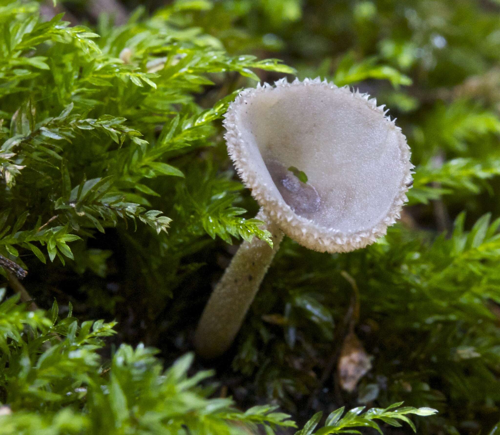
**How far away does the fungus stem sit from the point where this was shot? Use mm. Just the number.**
91

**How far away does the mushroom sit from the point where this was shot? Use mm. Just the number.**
89

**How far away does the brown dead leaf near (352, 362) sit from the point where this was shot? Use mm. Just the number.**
101

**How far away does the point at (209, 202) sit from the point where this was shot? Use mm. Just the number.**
93

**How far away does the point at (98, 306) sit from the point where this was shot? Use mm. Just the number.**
95

